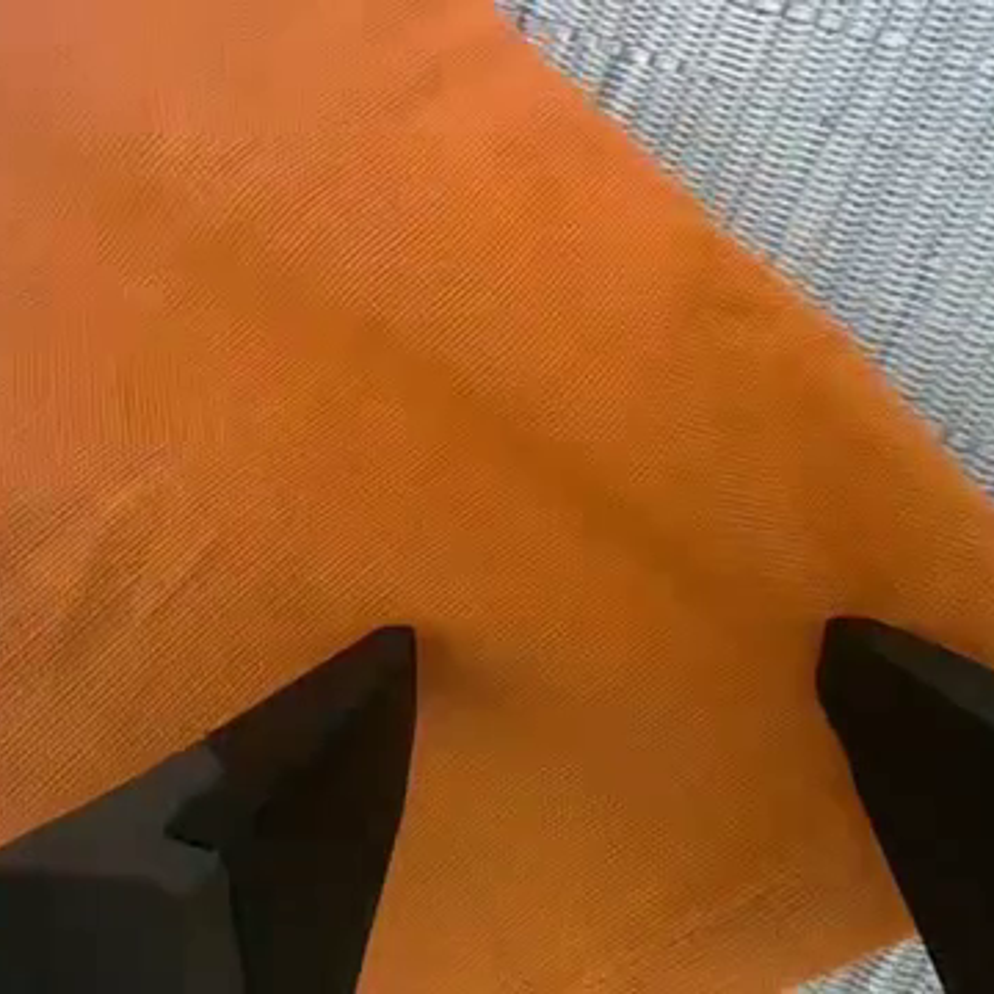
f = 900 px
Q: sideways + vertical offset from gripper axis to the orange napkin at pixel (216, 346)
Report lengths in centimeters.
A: 5.4 centimeters left / 3.5 centimeters up
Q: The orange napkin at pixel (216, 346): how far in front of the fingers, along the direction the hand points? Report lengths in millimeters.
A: 22 millimeters
